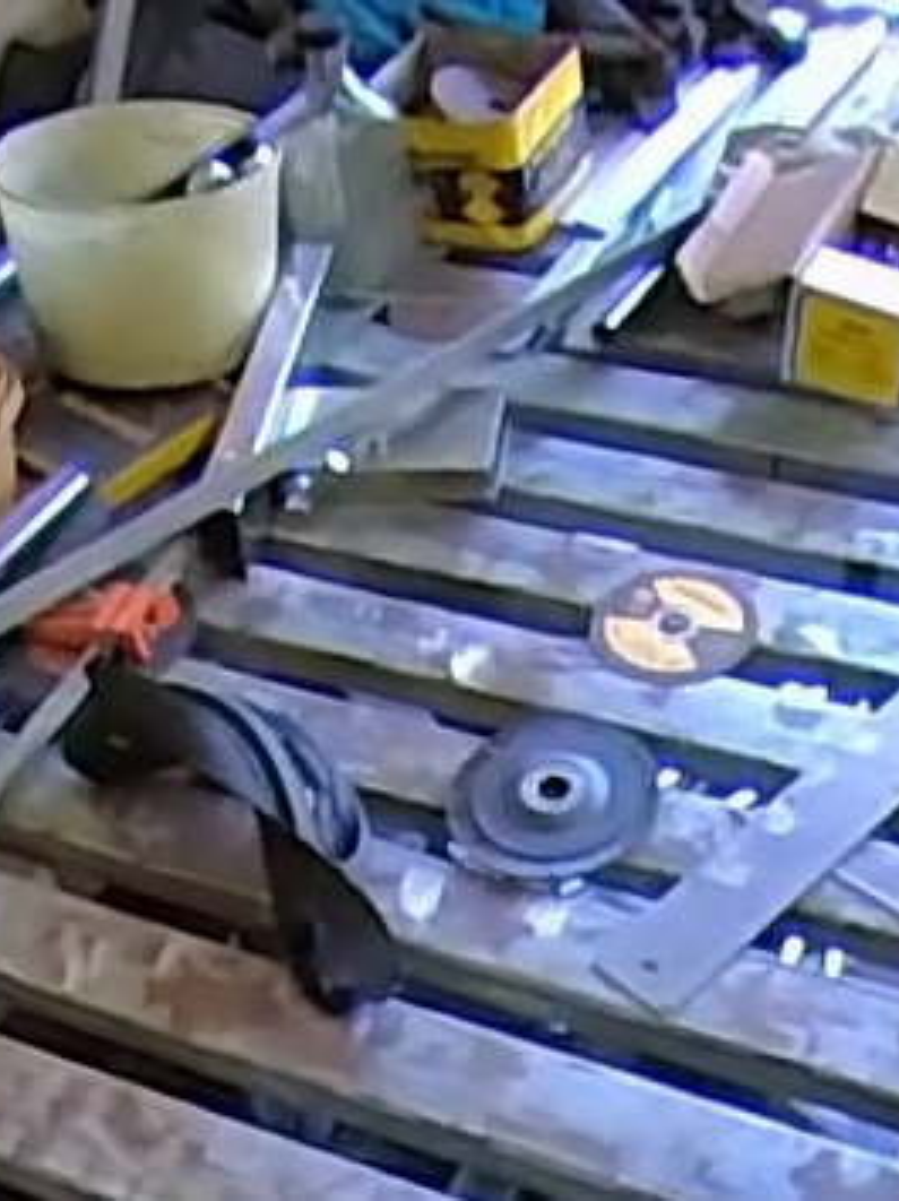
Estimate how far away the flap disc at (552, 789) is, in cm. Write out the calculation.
Opposite edges: (446, 801), (659, 801)
Real size ≈ 9.8 cm
Size in the image = 659 - 446 = 213 px
Focal length ≈ 1980 px
Distance = focal length · real size / size in the image = 1980 · 9.8 / 213 = 91.1 cm
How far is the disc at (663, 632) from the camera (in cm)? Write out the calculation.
Opposite edges: (589, 625), (759, 625)
Real size ≈ 8.6 cm
Size in the image = 759 - 589 = 170 px
Distance = focal length · real size / size in the image = 1980 · 8.6 / 170 = 100.2 cm
